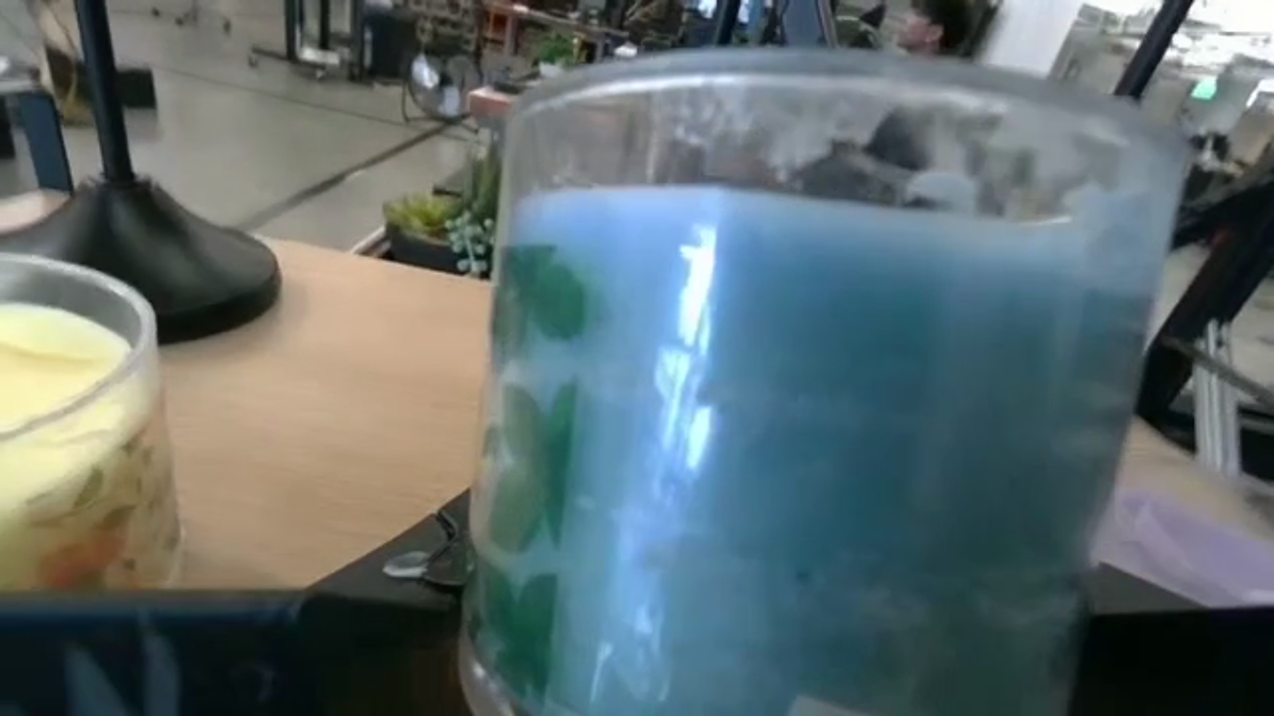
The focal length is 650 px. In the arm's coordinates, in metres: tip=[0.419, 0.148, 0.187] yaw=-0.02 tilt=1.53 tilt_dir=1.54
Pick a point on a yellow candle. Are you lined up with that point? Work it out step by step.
Yellow candle: pixel (90, 534)
Going straight down, the gripper lands at: (647, 686)
Gap right in the image ≈ -0.098 m
Gap up in the image ≈ -0.008 m (as if seen from straight overhead; perspective puts the point's pixel above the landing spot)
Image right, in the arm's axes = (cos(yaw), sin(yaw)) = (cos(-0.02), sin(-0.02)) = (1.000, -0.020)
Image up, in the arm's axes = (-sin(yaw), cos(yaw)) = (0.020, 1.000)
Move = gap right × image right + gap up × image up = -0.098 × (1.000, -0.020) + (-0.008) × (0.020, 1.000) = (-0.098, -0.006) m
New position = tip + move = (0.419, 0.148) + (-0.098, -0.006) = (0.321, 0.142) m
Length of the move = √((-0.098)² + (-0.006)²) = 0.098 m
Lined up (within 0.02 m)? 0.098 ≥ 0.02, so no
